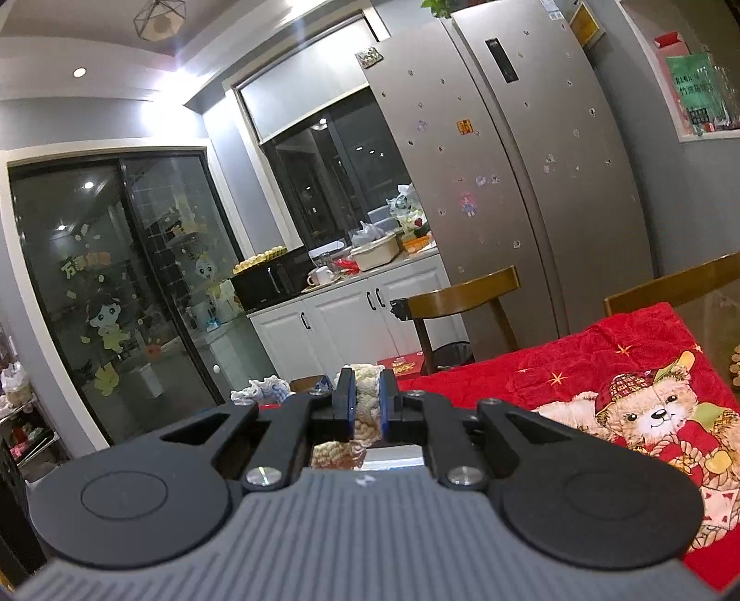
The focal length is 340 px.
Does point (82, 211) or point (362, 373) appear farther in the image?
point (82, 211)

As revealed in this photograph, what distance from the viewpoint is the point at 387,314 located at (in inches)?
76.48

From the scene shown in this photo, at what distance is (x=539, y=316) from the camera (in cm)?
133.7

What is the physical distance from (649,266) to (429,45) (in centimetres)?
131.7

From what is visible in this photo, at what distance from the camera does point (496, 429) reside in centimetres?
7.1

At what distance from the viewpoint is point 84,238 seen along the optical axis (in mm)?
1366

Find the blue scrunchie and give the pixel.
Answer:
[264, 389]

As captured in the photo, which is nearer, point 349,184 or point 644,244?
point 644,244

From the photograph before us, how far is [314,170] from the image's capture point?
2339 mm

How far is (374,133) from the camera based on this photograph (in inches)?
83.02

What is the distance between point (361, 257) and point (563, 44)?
1.548 metres

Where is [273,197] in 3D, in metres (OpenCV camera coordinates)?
(-0.667, -0.700, 2.383)

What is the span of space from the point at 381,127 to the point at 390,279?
3.368ft

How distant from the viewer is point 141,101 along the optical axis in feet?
5.742

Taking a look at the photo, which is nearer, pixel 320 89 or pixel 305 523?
pixel 305 523

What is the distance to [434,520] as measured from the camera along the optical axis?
0.146ft

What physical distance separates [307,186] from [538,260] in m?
1.712

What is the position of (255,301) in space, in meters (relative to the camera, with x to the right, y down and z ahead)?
(-0.735, 0.054, 2.222)
